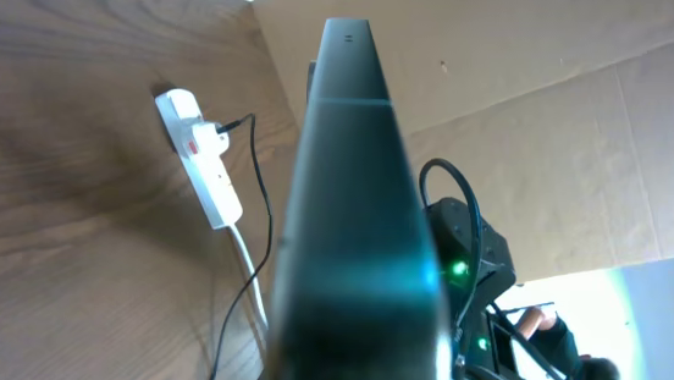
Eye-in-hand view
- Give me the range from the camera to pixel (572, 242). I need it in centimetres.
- That's 83.0 centimetres.
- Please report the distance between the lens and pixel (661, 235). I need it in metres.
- Approximately 0.767 metres.
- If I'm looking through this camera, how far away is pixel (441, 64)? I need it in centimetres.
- Around 82.9 centimetres.
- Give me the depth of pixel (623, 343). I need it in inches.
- It's roughly 125.0 inches from the lens.
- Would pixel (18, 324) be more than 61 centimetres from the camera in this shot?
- No
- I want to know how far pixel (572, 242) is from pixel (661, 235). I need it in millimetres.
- Roughly 154 millimetres in a straight line.
